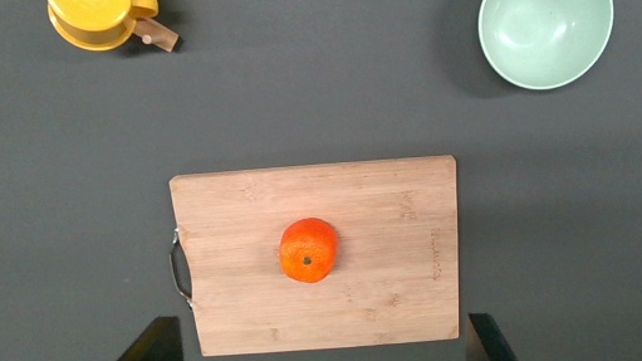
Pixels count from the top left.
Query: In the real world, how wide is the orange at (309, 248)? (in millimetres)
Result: About 63 millimetres.
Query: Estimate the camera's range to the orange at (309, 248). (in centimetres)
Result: I'd estimate 52.5 centimetres.
